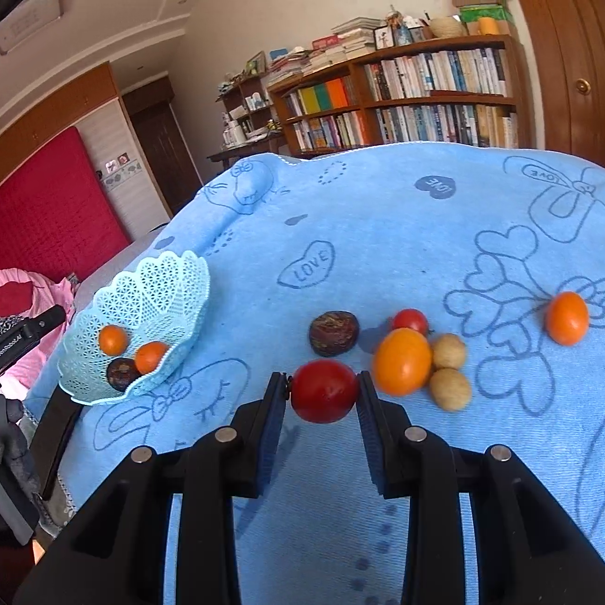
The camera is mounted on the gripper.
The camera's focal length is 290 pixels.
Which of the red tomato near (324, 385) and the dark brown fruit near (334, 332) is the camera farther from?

the dark brown fruit

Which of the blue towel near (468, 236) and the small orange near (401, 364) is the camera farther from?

the blue towel

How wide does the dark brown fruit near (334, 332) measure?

about 0.040 meters

